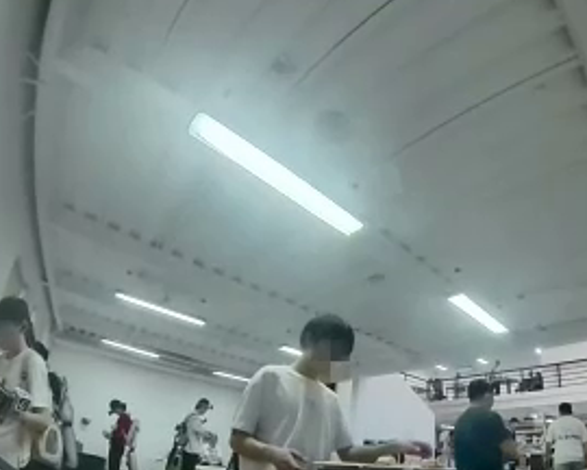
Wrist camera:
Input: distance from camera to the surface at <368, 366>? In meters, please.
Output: approximately 4.77 m
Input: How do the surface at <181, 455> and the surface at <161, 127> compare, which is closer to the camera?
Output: the surface at <161, 127>
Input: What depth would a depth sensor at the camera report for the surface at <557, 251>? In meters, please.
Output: approximately 2.31 m
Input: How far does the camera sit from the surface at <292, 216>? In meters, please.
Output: approximately 2.88 m
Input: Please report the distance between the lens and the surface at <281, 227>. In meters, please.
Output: approximately 3.03 m
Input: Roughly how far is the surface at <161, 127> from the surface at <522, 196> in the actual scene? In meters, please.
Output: approximately 2.50 m
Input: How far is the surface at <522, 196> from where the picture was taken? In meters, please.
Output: approximately 2.03 m
